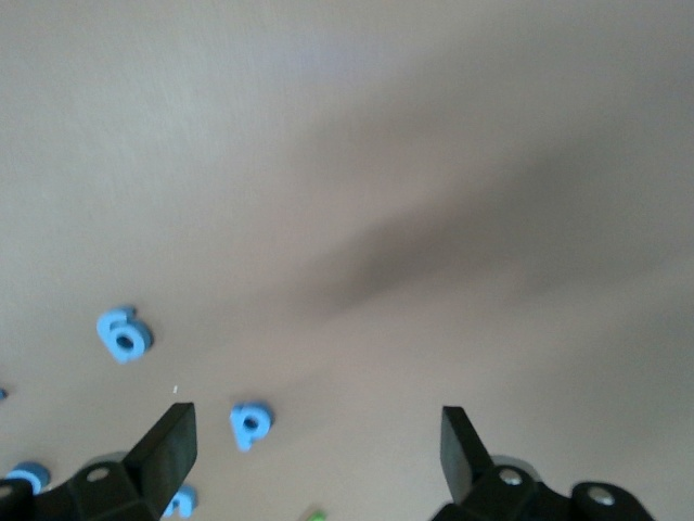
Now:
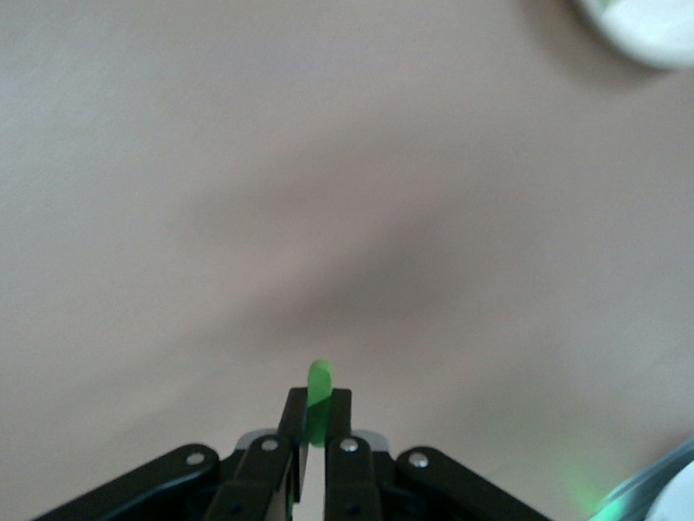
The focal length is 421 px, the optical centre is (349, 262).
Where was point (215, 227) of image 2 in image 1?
[459, 291]
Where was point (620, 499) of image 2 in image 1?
out of view
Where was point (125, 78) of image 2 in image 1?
[391, 172]
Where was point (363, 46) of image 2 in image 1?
[619, 109]
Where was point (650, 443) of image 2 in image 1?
out of view
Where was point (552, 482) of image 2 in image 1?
out of view
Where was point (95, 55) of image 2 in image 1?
[369, 156]
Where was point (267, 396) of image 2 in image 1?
[492, 430]
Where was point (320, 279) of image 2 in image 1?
[551, 333]
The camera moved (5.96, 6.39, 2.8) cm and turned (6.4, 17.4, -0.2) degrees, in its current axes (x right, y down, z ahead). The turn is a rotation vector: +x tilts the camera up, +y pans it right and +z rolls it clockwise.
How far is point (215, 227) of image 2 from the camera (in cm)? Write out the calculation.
Same point in image 1: (459, 291)
Lens distortion: small
Corrected for the turn = (459, 291) rotated by (-6.4, -17.4, 0.2) degrees = (329, 338)
Disparity in x = 329 - 215 = 114 px
Pixels from centre = 329 - 349 = -20 px
Depth = (focal length · move right - pixels from centre · move ahead) / disparity = (421 · 5.96 - (-20) · 2.8) / 114 = (2509.16 - (-56)) / 114 = 2565.16 / 114 = 22.5 cm
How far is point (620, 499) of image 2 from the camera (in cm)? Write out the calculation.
Same point in image 1: out of view, so can't triangulate
Depth by eye ≈ 38.6 cm
